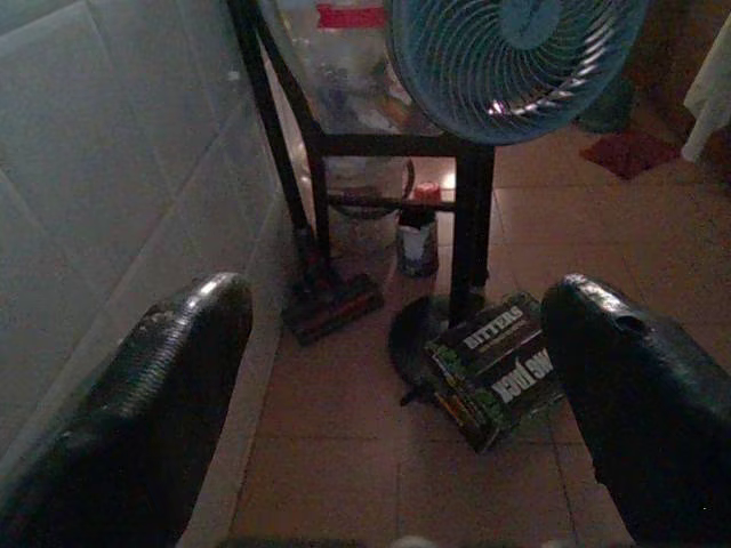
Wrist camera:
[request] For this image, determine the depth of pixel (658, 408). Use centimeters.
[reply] 6.4 cm
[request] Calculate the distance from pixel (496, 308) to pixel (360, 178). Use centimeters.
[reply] 37.7 cm
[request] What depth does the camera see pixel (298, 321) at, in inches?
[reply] 36.8 in
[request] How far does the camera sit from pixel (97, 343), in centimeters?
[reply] 43.7 cm
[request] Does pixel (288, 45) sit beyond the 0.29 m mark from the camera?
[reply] Yes
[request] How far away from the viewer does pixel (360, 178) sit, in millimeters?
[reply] 948 mm
